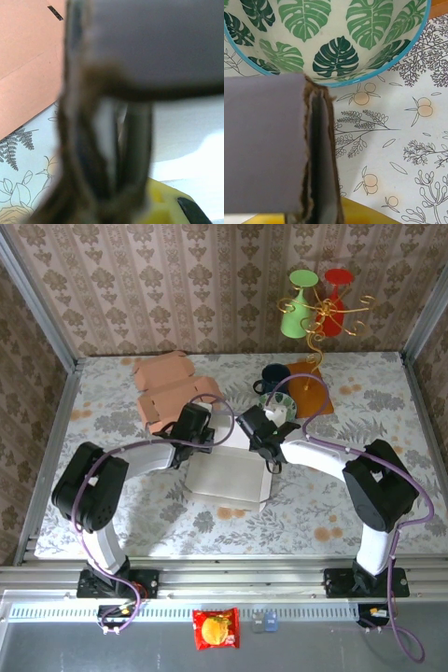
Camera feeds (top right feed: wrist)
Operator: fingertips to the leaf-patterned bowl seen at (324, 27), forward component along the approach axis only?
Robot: approximately 119 millimetres
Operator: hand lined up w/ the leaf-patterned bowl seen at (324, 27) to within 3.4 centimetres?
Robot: no
